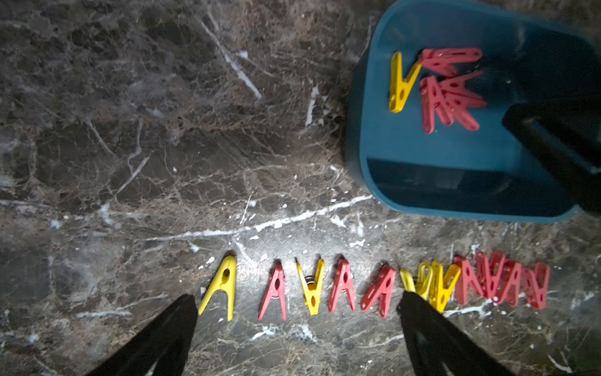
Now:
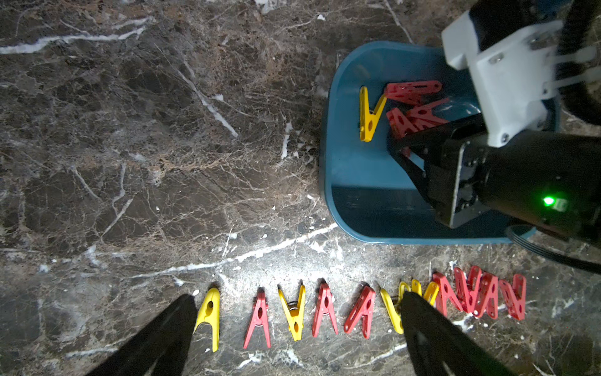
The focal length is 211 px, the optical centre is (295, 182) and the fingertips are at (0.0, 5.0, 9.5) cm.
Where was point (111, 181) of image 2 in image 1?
[127, 137]
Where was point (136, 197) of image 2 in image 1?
[152, 156]
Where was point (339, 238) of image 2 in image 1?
[361, 213]
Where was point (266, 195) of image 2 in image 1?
[288, 163]
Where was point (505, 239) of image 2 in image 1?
[537, 219]
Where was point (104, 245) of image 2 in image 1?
[117, 204]
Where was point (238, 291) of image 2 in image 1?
[255, 261]
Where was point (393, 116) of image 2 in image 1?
[427, 85]
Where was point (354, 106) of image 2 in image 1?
[386, 72]
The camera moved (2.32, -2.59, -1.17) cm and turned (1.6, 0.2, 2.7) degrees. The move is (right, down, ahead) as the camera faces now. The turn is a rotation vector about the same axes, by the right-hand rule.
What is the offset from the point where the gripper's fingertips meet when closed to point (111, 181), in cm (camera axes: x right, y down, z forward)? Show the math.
In image 1: (127, 137)
Lens distortion: small, but non-square pixels can throw off triangulation
Depth ≈ 21.1 cm
Right of the camera = (x − centre x) × depth ÷ focal length = (111 − 295) × 21.1 ÷ 211 = -18.4 cm
Down from the camera = (y − centre y) × depth ÷ focal length = (181 − 182) × 21.1 ÷ 211 = -0.1 cm
Offset = (right, down, depth) − fingertips = (-18.4, -0.1, 21.1) − (0.0, 5.0, 9.5) = (-18.4, -5.1, 11.6) cm
Between the fingers? no
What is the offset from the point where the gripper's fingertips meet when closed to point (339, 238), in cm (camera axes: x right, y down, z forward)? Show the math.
In image 1: (361, 213)
Lens distortion: small
Corrected for the turn = (361, 213) rotated by (-1.6, -0.2, -2.7) degrees = (362, 216)
Parallax in x = 362 − 339 = 23 px
Pixels from centre = 362 − 295 = 67 px
Depth = (focal length × move right − pixels from centre × move ahead) ÷ parallax = (211 × 2.32 − 67 × (-1.17)) ÷ 23 = (489.52 − (-78.39)) ÷ 23 = 567.91 ÷ 23 = 24.7 cm
Right of the camera ≈ 5.2 cm
Down from the camera ≈ 6.1 cm
Offset = (right, down, depth) − fingertips = (5.2, 6.1, 24.7) − (0.0, 5.0, 9.5) = (5.2, 1.1, 15.2) cm
Between the fingers? no
